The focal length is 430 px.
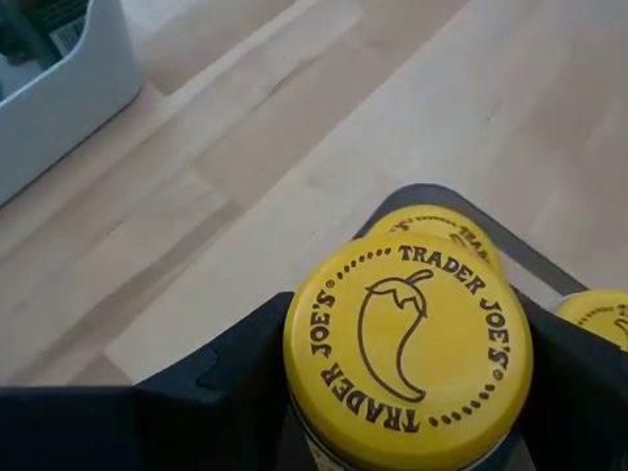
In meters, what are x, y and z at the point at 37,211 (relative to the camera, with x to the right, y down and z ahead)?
(-0.155, -0.014, 0.249)

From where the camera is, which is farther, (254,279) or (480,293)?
(254,279)

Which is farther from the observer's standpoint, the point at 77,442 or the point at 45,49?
the point at 45,49

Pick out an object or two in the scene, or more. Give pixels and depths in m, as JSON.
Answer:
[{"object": "yellow-lidded jar", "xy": [406, 344], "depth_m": 0.077}]

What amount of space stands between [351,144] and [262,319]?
0.209 m

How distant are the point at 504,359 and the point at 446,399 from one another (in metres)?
0.013

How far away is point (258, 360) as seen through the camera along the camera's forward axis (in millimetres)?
73

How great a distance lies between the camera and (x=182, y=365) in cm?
6.9

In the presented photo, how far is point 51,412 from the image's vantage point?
3.7 cm

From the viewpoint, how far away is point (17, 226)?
24.6 centimetres

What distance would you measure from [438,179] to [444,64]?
0.099 m

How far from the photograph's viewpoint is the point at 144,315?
0.764 feet

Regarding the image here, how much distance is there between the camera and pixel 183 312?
0.235 m

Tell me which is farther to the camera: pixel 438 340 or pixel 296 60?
pixel 296 60

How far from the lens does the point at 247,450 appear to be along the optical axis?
0.229 ft

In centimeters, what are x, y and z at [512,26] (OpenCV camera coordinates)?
(16.0, -16.9, 33.1)

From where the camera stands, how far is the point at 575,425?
67 mm

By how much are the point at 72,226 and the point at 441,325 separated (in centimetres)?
23.3
